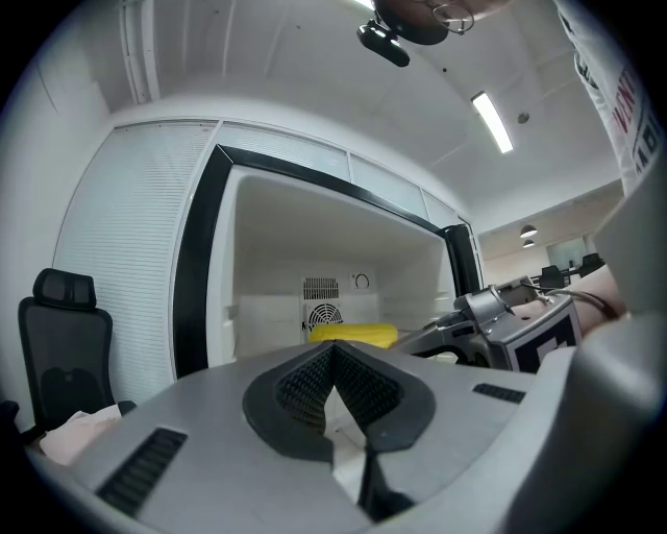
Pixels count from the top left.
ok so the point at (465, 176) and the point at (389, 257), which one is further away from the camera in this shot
the point at (465, 176)

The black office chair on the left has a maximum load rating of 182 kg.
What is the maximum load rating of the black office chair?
The maximum load rating of the black office chair is 182 kg.

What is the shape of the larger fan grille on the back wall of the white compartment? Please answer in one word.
Round

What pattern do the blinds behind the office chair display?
Fine horizontal lines

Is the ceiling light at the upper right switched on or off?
The ceiling light is switched on.

